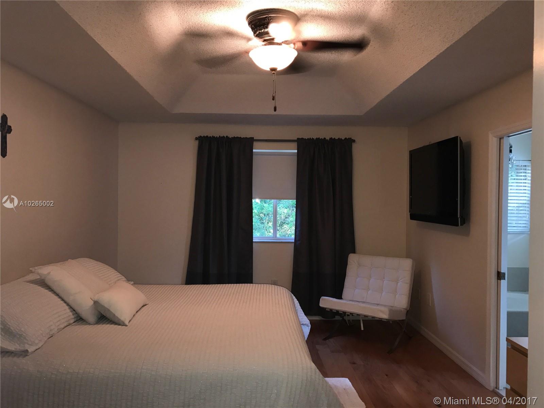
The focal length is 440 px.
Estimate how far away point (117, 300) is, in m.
3.055
